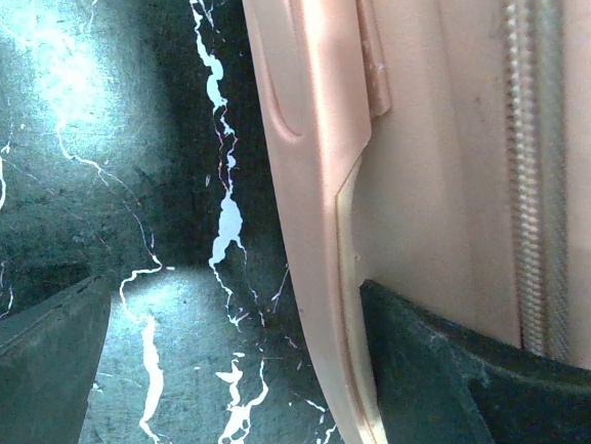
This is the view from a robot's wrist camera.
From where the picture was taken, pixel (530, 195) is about 9.0 centimeters away.
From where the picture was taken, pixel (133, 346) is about 16.6 centimeters away.
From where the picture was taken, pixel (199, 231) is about 17.1 centimeters away.
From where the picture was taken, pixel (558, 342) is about 9.7 centimeters away.
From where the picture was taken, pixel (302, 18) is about 9.8 centimeters away.
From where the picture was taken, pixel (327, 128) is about 10.5 centimeters away.
